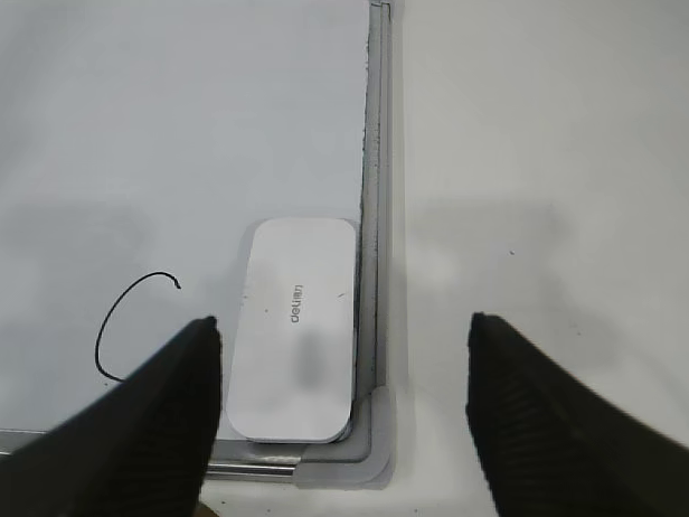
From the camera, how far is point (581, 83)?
43.1 cm

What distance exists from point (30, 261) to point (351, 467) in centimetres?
24.0

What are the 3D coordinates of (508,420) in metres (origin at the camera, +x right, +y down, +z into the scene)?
(0.029, 0.029, 0.099)

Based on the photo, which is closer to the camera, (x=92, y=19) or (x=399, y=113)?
(x=399, y=113)

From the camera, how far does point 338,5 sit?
0.493 metres

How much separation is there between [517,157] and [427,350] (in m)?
0.164

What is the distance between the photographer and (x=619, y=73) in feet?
1.429

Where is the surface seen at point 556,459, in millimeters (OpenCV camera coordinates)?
(31, 29, 82)

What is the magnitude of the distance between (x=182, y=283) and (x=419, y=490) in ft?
0.586

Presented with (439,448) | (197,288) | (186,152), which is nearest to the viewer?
(439,448)

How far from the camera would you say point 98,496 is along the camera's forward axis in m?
0.068

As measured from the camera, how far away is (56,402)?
0.985ft

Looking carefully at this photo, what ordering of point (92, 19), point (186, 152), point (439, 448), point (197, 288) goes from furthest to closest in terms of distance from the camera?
1. point (92, 19)
2. point (186, 152)
3. point (197, 288)
4. point (439, 448)

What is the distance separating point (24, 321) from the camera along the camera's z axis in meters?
0.328

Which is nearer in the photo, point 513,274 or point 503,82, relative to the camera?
point 513,274

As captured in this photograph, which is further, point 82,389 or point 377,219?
point 377,219

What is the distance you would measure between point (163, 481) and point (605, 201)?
1.159 ft

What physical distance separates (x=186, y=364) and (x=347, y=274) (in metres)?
0.206

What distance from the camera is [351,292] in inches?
11.62

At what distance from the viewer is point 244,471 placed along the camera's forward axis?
27.3 centimetres

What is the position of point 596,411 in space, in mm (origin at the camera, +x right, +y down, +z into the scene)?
(36, 22, 81)

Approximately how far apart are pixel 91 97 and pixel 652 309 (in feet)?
1.406

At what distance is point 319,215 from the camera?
0.360m
